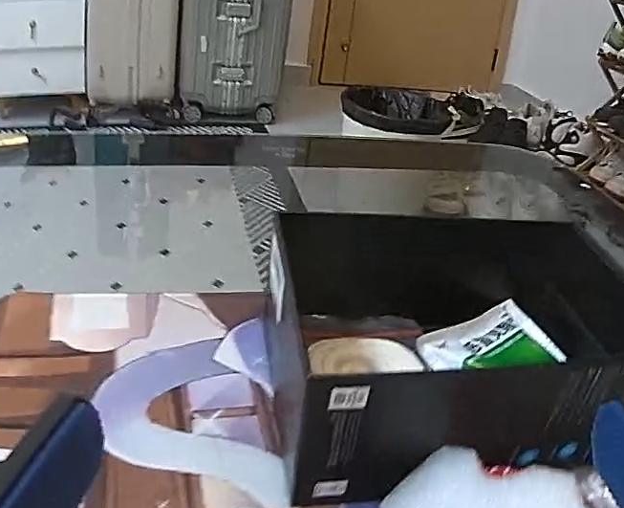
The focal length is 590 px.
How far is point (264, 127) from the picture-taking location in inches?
68.82

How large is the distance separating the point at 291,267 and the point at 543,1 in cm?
220.3

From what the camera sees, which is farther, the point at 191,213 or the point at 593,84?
the point at 593,84

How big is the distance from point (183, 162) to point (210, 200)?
7.9 centimetres

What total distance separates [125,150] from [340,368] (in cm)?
33.7

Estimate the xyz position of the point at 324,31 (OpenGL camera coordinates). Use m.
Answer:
(0.040, 0.837, -2.100)

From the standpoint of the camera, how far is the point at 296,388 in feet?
0.63

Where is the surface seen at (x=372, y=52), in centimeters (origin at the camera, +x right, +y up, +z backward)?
(22.9, 78.5, -218.4)

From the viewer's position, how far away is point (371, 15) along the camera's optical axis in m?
2.10

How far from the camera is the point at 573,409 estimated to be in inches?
8.07

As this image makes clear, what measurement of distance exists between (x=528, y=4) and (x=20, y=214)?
2238 millimetres

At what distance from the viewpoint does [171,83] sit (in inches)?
66.32

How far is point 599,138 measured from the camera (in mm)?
1651

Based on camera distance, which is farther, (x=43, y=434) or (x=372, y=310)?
(x=372, y=310)

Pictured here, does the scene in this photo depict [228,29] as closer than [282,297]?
No

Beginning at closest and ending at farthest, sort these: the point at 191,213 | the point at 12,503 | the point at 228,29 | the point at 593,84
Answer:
the point at 12,503 → the point at 191,213 → the point at 228,29 → the point at 593,84

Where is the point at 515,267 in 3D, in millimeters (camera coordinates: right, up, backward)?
(108, -8, -300)

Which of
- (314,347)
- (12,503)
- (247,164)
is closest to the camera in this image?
(12,503)

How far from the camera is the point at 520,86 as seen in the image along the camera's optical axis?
222.4 cm

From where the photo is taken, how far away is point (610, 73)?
61.30 inches

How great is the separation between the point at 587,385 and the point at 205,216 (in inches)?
11.39

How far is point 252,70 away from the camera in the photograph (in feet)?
5.54

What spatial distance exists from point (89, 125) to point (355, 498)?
1632 mm
